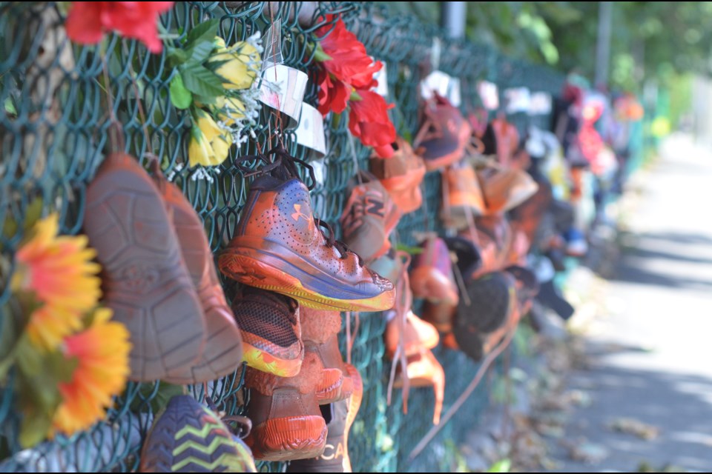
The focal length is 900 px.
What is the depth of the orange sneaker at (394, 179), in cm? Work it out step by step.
Opposite edges: (371, 154), (414, 211)
True size across the line of sight ≈ 19.3 cm
Apparent size = √((414 − 371)² + (211 − 154)²) = 71 px
Distance = focal length × true size / apparent size = 900 × 19.3 / 71 = 244.6 cm
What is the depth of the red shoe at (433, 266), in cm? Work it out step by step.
Opposite edges: (433, 234), (450, 305)
True size across the line of sight ≈ 23.0 cm
Apparent size = √((450 − 433)² + (305 − 234)²) = 73 px
Distance = focal length × true size / apparent size = 900 × 23.0 / 73 = 283.6 cm
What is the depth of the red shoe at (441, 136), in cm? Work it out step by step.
Opposite edges: (447, 99), (428, 170)
True size across the line of sight ≈ 23.2 cm
Apparent size = √((447 − 428)² + (170 − 99)²) = 73 px
Distance = focal length × true size / apparent size = 900 × 23.2 / 73 = 286.0 cm
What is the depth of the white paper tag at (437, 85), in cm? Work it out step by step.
Opposite edges: (419, 84), (449, 84)
True size across the line of sight ≈ 10.2 cm
Apparent size = 449 − 419 = 30 px
Distance = focal length × true size / apparent size = 900 × 10.2 / 30 = 306.0 cm
